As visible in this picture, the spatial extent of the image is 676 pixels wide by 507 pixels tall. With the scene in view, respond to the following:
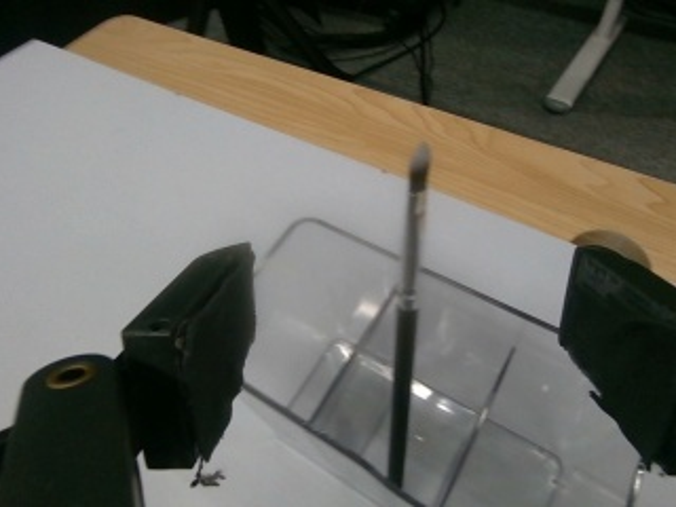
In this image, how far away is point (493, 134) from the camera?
1.146 feet

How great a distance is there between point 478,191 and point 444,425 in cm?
17.2

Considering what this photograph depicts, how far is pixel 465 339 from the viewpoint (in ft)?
0.536

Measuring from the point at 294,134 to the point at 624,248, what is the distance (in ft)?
0.827

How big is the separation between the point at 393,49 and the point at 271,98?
1218 mm

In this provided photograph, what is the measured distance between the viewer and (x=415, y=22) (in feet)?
4.918

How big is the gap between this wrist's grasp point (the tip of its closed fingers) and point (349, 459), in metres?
0.050

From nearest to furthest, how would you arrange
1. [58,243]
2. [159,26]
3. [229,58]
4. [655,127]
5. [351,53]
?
[58,243]
[229,58]
[159,26]
[655,127]
[351,53]

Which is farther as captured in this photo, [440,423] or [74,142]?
[74,142]

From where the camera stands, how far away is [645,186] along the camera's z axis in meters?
0.303

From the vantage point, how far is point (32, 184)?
1.135ft

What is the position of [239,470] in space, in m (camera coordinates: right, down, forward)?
(-0.045, 0.101, 0.216)

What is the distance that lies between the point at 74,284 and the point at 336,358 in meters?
0.173

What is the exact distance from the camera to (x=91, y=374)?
65 millimetres

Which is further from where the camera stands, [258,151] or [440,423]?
[258,151]

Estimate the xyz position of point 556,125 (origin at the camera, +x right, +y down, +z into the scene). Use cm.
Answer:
(58.8, -34.4, 119.9)

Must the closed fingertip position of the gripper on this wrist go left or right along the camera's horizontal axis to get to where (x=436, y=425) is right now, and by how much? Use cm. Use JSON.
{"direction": "right", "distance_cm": 3.1}

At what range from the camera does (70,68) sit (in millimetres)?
431

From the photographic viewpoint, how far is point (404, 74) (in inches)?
55.10

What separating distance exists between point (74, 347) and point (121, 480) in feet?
0.826

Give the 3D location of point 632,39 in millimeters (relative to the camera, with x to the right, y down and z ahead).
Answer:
(911, -663, 1358)

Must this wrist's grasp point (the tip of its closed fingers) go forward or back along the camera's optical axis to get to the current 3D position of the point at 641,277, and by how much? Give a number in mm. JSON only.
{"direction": "back", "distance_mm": 33}

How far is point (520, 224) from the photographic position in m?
0.274

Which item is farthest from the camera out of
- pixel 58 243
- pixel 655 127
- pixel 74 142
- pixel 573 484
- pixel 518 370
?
pixel 655 127

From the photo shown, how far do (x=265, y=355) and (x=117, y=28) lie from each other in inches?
17.34

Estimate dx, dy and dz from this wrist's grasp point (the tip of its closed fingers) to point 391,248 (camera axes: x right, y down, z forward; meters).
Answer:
(0.018, -0.010, 0.164)

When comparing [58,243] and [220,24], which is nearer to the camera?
[58,243]
